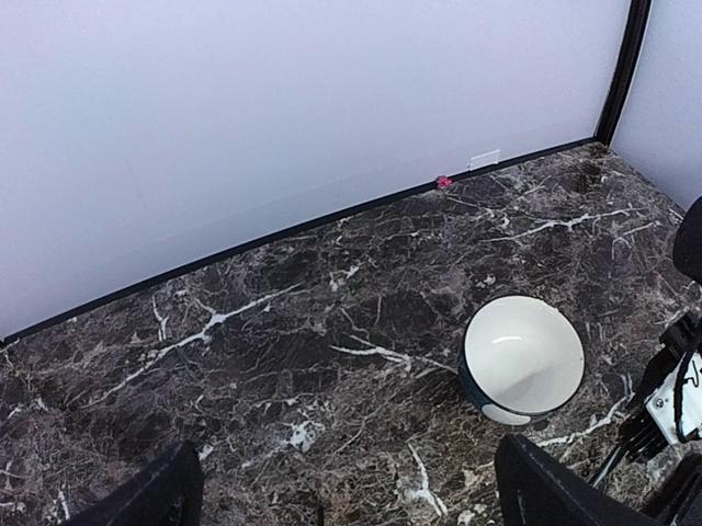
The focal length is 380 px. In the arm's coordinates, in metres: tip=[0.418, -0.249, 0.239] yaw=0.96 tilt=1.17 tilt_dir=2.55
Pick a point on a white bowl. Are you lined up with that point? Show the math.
White bowl: pixel (522, 350)
Where the gripper would land if lowered vertically: (361, 520)
Gap right in the picture ≈ 0.157 m
Gap up in the picture ≈ 0.137 m
Picture right, in the arm's axes = (cos(yaw), sin(yaw)) = (cos(0.96), sin(0.96)) = (0.574, 0.819)
Picture up, in the arm's axes = (-sin(yaw), cos(yaw)) = (-0.819, 0.574)
Move = gap right * picture right + gap up * picture up = 0.157 * (0.574, 0.819) + 0.137 * (-0.819, 0.574) = (-0.022, 0.207) m
New position = tip + move = (0.418, -0.249) + (-0.022, 0.207) = (0.396, -0.042) m
Distance to move = sqrt((-0.022)^2 + 0.207^2) = 0.208 m
Lined up (within 0.02 m)? 0.208 >= 0.02, so no
